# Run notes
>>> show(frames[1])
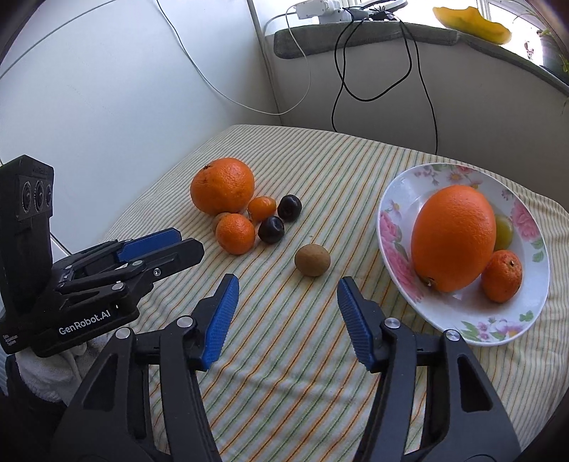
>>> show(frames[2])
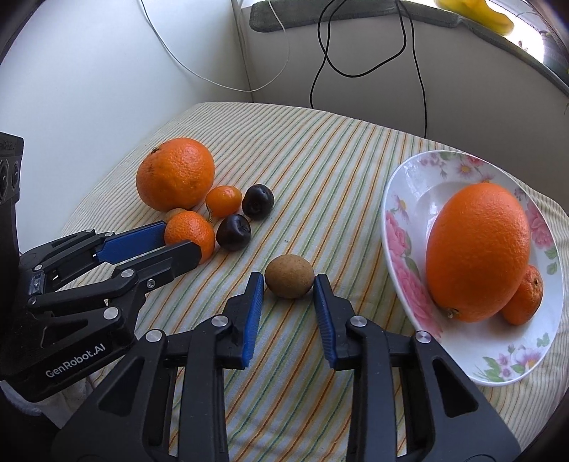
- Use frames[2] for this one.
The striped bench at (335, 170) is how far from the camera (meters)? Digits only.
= 0.183
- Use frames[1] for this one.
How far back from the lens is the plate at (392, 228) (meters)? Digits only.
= 0.152
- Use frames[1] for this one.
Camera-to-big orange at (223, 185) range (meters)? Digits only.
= 0.211
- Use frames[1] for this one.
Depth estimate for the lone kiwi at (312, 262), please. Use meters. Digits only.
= 0.161
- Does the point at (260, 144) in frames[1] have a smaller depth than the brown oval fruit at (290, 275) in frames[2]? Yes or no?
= no
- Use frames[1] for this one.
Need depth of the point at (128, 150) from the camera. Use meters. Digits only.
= 0.298
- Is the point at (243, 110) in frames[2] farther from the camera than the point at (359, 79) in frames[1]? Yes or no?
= no
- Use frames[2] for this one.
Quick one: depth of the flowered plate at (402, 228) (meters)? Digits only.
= 0.114
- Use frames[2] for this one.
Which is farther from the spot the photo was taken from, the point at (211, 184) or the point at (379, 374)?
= point at (211, 184)
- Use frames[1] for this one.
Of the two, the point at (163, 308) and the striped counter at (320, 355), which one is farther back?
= point at (163, 308)
